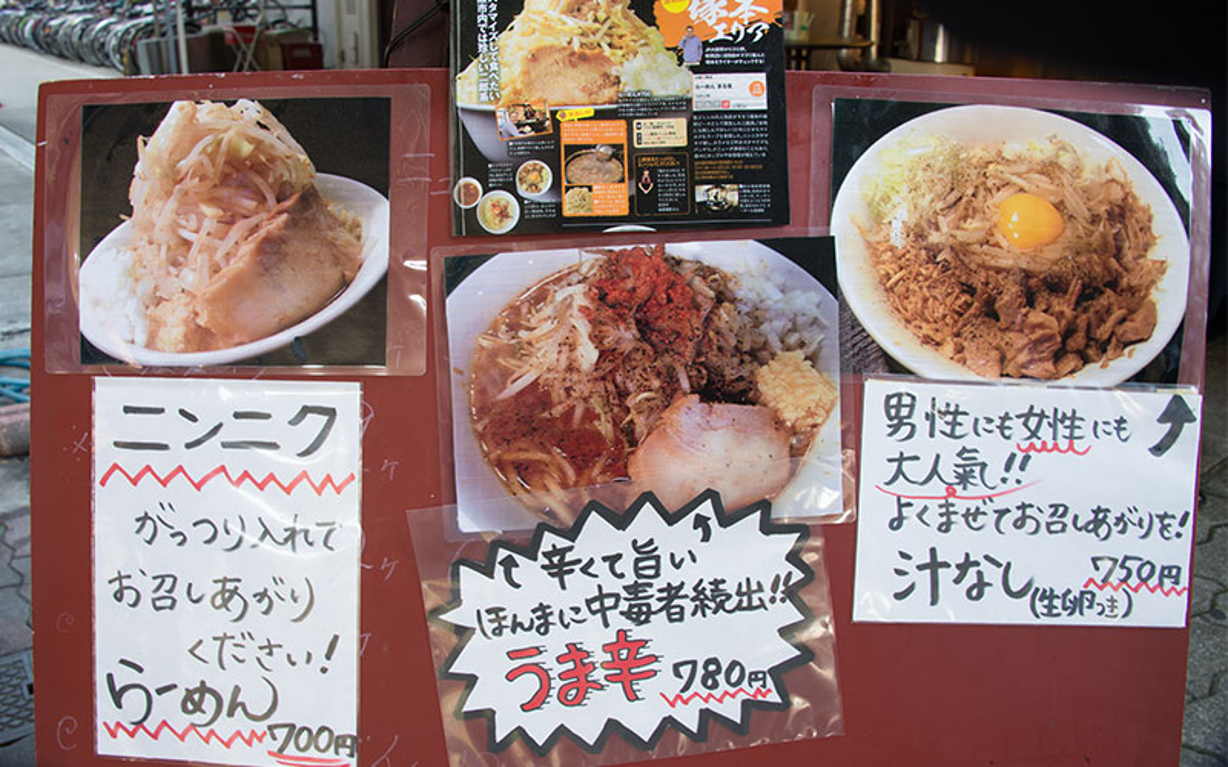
### What's the distance from my viewpoint to the handwritten price tag at (628, 623)?
about 857 millimetres

### What would a ruler say the white sign with handwriting at (1026, 505) is, lengthwise?
about 260 millimetres

### Give me the depth of the white sign with handwriting at (1026, 505).
about 876 millimetres

### I need the length of the handwritten price tag at (628, 623).
about 283 millimetres

